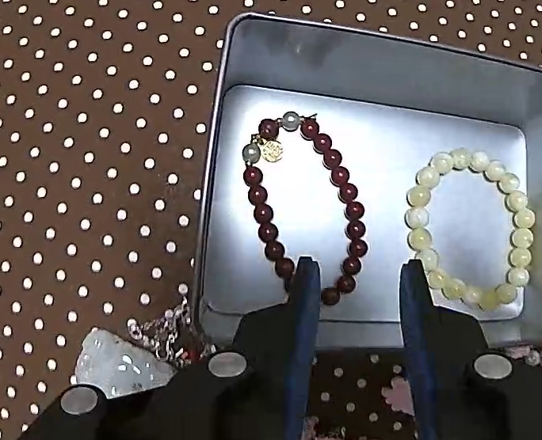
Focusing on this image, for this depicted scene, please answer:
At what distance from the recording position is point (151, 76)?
0.22 m

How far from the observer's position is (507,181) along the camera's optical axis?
226mm

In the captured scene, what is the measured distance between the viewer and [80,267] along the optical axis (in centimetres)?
21.1

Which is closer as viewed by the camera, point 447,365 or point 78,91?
point 447,365

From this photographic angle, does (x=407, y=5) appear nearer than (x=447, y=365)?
No

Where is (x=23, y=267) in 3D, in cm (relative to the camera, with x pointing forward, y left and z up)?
(20.9, 11.7, -2.5)

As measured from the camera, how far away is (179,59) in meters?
0.22

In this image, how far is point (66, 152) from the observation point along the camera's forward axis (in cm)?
21.4

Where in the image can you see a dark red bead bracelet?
(308,209)

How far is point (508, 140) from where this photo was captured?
233 mm

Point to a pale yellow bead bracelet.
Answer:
(475,229)

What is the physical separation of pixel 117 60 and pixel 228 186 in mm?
82

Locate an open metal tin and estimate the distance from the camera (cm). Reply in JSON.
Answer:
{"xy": [415, 55], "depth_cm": 16.7}

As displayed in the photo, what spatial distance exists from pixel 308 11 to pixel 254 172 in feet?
0.29

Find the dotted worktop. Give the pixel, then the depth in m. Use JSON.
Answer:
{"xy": [59, 86], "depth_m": 0.215}

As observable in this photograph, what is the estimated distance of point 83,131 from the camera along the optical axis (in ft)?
0.71

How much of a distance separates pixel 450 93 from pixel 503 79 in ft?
0.10

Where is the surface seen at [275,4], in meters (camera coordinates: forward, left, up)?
(0.228, 0.000, 0.107)

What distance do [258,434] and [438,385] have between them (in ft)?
0.10

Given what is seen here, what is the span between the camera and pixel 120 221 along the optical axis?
0.21 meters
